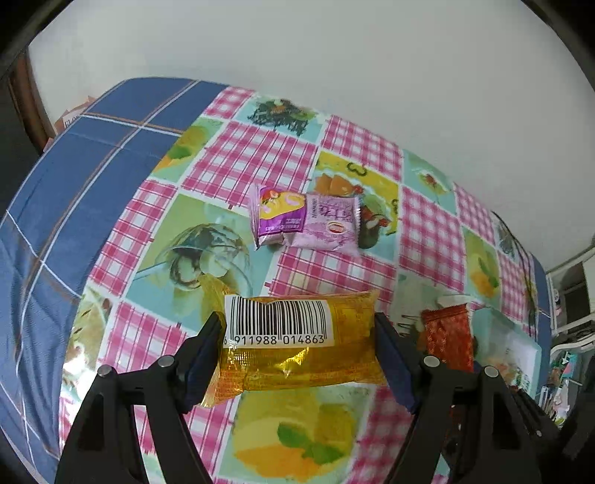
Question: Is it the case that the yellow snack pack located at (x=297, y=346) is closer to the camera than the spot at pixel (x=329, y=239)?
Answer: yes

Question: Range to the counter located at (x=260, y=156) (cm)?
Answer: Approximately 24.0 centimetres.

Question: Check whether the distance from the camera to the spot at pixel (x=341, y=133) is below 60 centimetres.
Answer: yes

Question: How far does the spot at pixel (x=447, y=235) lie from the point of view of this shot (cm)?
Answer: Somewhere near 26.8 centimetres.

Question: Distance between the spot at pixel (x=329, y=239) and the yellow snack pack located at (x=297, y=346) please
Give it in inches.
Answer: About 4.3 inches, straight-line.

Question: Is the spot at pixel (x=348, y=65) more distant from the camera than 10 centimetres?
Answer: yes

